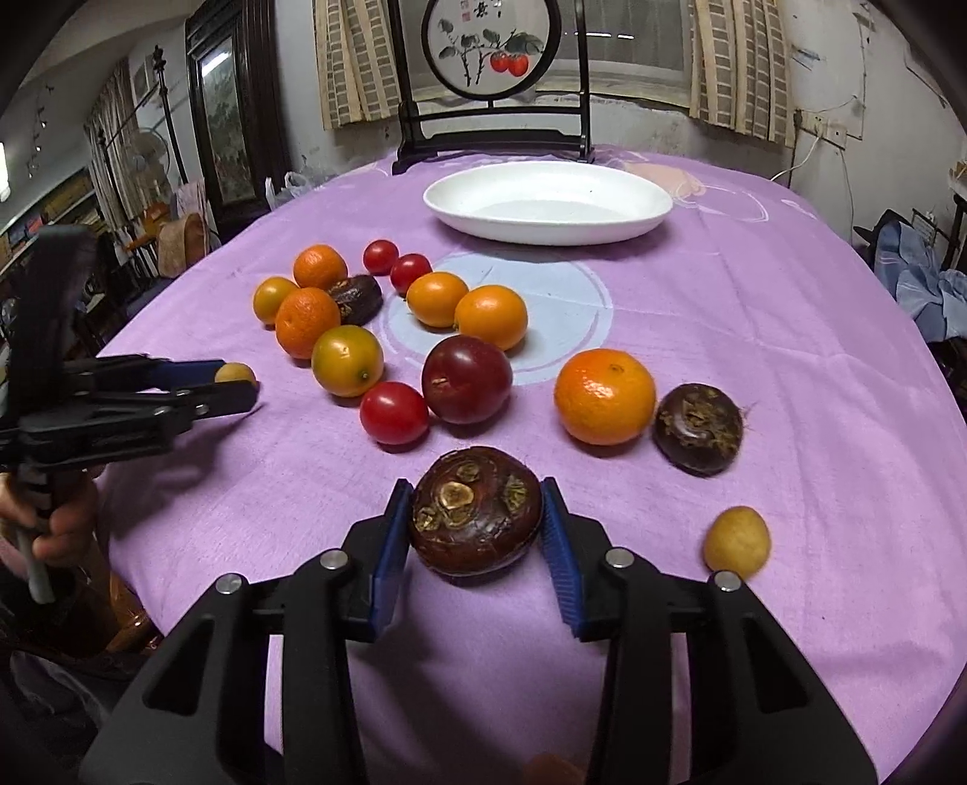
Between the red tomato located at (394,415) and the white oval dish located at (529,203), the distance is 33.0 cm.
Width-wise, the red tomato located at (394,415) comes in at 3.0 cm.
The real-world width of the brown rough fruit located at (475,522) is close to 3.6 cm.
